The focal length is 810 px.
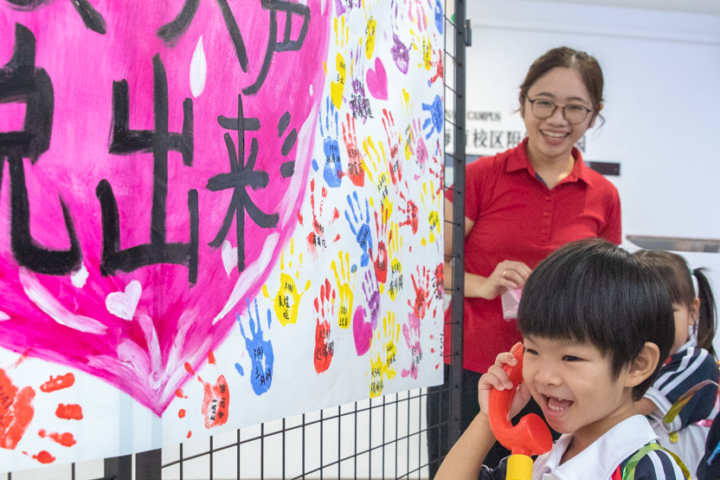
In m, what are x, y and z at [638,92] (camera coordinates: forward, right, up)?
(5.33, 1.73, 0.90)

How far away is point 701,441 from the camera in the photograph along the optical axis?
1545 mm

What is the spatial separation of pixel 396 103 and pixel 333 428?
8.93ft

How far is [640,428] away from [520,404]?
11.1 inches

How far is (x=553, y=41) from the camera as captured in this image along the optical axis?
525 centimetres

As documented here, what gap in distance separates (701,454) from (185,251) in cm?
113

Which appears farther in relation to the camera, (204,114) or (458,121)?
(458,121)

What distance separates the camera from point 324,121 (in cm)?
120

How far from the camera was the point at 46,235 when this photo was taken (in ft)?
2.25

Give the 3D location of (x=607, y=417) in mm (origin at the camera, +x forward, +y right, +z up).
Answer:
(1071, 324, -235)

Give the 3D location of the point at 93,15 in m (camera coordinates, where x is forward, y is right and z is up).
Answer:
(0.74, -0.25, 0.20)

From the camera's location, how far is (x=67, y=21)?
716 millimetres

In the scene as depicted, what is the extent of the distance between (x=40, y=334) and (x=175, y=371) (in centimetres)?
20

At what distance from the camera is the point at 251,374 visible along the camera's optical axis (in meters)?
0.99

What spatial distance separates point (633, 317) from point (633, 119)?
15.0ft

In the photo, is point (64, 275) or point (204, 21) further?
point (204, 21)

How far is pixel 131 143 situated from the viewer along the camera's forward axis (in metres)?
0.79

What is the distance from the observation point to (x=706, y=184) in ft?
17.6

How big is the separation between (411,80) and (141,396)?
3.13 feet

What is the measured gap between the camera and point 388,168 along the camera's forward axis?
145 centimetres

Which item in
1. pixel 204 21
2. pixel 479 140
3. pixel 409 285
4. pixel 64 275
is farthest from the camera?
pixel 479 140

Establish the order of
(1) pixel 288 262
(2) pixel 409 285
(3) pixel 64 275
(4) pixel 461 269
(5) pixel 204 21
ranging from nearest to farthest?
(3) pixel 64 275, (5) pixel 204 21, (1) pixel 288 262, (2) pixel 409 285, (4) pixel 461 269

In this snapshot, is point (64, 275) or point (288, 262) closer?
point (64, 275)
